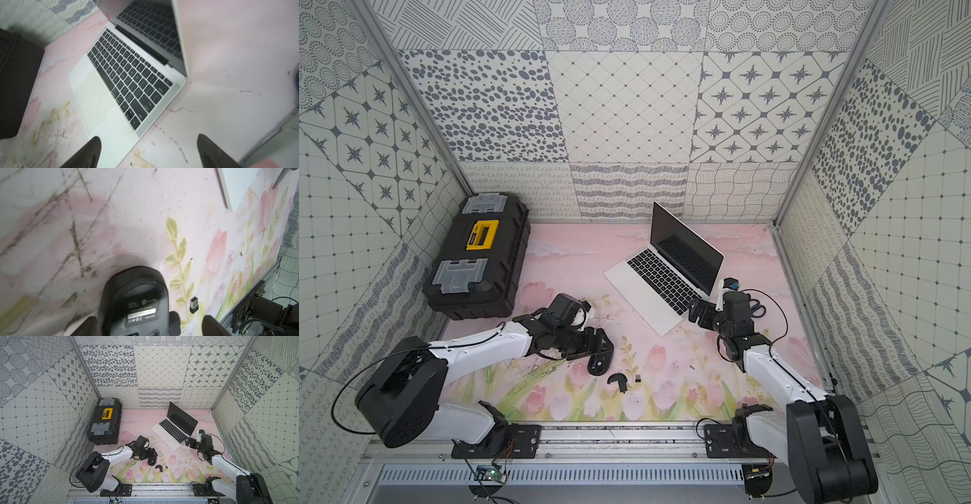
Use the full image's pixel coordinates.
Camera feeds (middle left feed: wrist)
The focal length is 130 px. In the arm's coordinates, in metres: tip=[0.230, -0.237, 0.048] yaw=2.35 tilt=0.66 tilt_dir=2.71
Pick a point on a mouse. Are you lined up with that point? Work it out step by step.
Mouse: pixel (136, 317)
Where the gripper would land if lowered vertically: (145, 318)
Gap right in the picture: about -0.006 m
Gap up in the picture: about 0.002 m
Picture right, in the arm's axes = (cos(yaw), sin(yaw)) = (cos(2.35), sin(2.35)) = (-0.703, 0.711)
Picture up, in the arm's axes = (-sin(yaw), cos(yaw)) = (-0.711, -0.703)
Move = gap right * picture right + gap up * picture up = -0.006 * (-0.703, 0.711) + 0.002 * (-0.711, -0.703) = (0.003, -0.006) m
Goal = tip + move = (0.230, -0.237) + (0.003, -0.006) = (0.233, -0.243) m
Distance to move = sqrt(0.003^2 + (-0.006)^2) = 0.007 m
Lined up (within 0.02 m)? 0.007 < 0.02, so yes
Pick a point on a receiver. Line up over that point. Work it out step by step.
Receiver: pixel (194, 304)
Where the gripper would land if lowered vertically: (145, 318)
Gap right in the picture: about 0.106 m
Gap up in the picture: about -0.053 m, after correcting for the viewing angle (in raw pixels, the point is above the landing spot)
Picture right, in the arm's axes = (cos(yaw), sin(yaw)) = (cos(2.35), sin(2.35)) = (-0.703, 0.711)
Picture up, in the arm's axes = (-sin(yaw), cos(yaw)) = (-0.711, -0.703)
Move = gap right * picture right + gap up * picture up = 0.106 * (-0.703, 0.711) + (-0.053) * (-0.711, -0.703) = (-0.037, 0.113) m
Goal = tip + move = (0.230, -0.237) + (-0.037, 0.113) = (0.193, -0.124) m
Distance to move = sqrt((-0.037)^2 + 0.113^2) = 0.119 m
Lined up already (within 0.02 m)? 0.119 >= 0.02, so no
